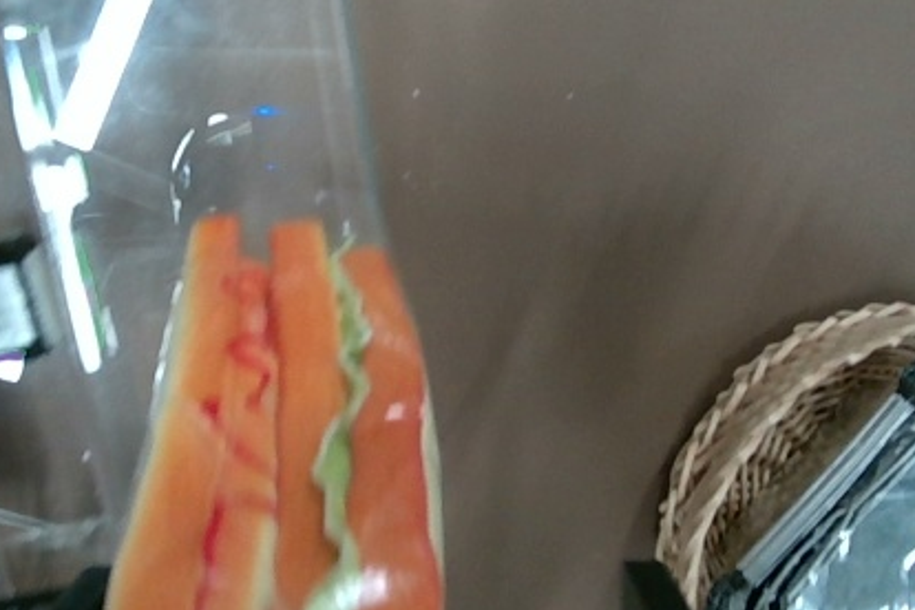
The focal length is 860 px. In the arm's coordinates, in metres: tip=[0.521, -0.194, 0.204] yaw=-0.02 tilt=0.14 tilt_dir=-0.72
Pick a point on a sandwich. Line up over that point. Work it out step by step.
Sandwich: pixel (286, 502)
Where the gripper would land: (385, 571)
Offset right in the image: about -0.015 m
Offset up in the image: about 0.023 m
Image right, in the arm's axes = (cos(yaw), sin(yaw)) = (cos(-0.02), sin(-0.02)) = (1.000, -0.020)
Image up, in the arm's axes = (-sin(yaw), cos(yaw)) = (0.020, 1.000)
Move = offset right * image right + offset up * image up = -0.015 * (1.000, -0.020) + 0.023 * (0.020, 1.000) = (-0.015, 0.023) m
New position = tip + move = (0.521, -0.194) + (-0.015, 0.023) = (0.506, -0.171) m
Length of the move = sqrt((-0.015)^2 + 0.023^2) = 0.027 m
Already lined up (within 0.02 m)? 0.027 >= 0.02, so no
